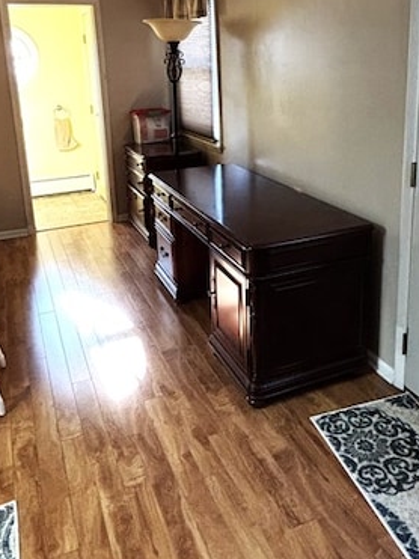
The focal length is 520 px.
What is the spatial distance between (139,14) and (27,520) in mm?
4106

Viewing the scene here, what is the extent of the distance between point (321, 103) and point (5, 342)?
221 centimetres

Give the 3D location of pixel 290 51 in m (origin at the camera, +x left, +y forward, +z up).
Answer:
(-0.45, 2.68, 1.29)

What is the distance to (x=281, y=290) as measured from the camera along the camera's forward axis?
2.28 metres

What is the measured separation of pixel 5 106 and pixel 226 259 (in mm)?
3098

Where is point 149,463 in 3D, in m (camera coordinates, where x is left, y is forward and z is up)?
(0.23, 2.19, -0.68)

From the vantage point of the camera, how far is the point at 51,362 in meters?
2.89

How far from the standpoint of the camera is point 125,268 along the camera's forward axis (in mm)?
4052

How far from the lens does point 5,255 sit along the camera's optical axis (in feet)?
14.5

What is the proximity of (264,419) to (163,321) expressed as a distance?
3.46 ft

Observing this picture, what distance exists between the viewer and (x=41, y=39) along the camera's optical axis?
5501 mm

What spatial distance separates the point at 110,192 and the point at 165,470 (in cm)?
339

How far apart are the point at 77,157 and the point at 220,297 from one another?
4.26 m

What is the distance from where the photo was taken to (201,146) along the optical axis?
4278 mm

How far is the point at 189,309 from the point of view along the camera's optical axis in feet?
11.0

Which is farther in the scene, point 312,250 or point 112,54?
point 112,54

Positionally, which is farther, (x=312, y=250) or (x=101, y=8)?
(x=101, y=8)

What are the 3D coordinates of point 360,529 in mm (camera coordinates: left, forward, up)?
(-497, 1862, -780)

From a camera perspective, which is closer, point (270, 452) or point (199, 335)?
point (270, 452)

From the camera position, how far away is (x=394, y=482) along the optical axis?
2.02m

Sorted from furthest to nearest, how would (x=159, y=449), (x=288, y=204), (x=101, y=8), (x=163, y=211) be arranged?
1. (x=101, y=8)
2. (x=163, y=211)
3. (x=288, y=204)
4. (x=159, y=449)

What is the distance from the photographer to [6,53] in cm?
421

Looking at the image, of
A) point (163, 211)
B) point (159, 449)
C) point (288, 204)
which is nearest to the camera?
point (159, 449)
